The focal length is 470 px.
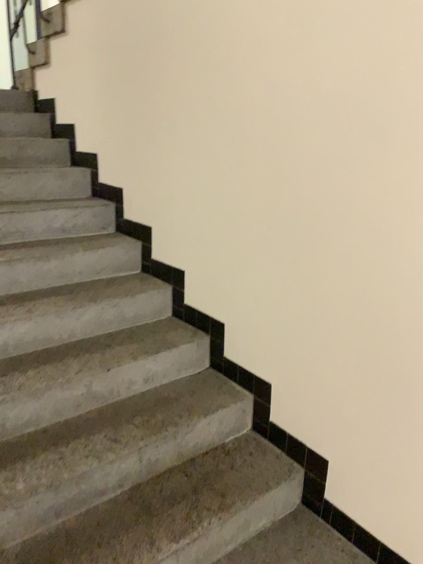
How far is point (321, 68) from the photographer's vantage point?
1.43 m

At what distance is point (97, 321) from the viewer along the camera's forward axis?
208cm

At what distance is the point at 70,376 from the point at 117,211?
1.17 m

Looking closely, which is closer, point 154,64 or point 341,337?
point 341,337

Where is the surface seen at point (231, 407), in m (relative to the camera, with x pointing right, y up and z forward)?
(0.08, -0.53, 1.88)

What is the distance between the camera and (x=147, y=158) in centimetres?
232

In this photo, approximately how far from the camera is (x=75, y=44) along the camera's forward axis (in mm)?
2779

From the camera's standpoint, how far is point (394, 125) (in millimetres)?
1275

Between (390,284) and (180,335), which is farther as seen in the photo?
(180,335)

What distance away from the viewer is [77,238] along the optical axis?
2.45 meters

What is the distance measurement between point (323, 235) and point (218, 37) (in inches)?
34.7

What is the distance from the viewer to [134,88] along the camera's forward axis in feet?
7.58

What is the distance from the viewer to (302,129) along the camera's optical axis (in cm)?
153

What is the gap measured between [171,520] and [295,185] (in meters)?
1.18

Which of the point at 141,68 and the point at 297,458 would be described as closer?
the point at 297,458

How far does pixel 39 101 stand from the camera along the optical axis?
3.34 meters

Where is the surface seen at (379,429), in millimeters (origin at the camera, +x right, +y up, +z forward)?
(528, -482, 1471)

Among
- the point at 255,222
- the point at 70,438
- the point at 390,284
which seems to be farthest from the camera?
the point at 255,222

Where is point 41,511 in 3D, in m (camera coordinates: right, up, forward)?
(-0.52, -0.73, 1.45)

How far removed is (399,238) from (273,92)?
2.21 ft

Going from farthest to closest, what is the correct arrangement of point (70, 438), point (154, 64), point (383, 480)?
point (154, 64) → point (70, 438) → point (383, 480)

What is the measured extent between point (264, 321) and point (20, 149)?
1981 mm

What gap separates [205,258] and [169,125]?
62cm
